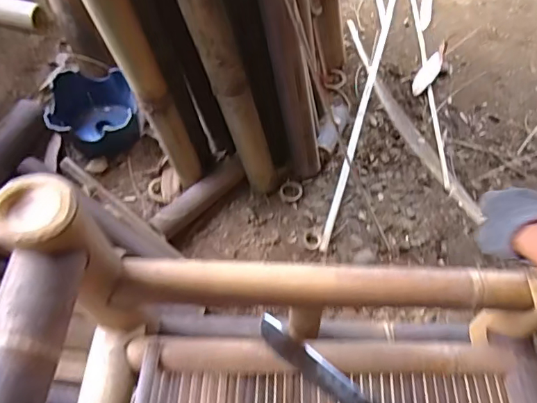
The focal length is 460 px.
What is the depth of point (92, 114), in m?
1.155
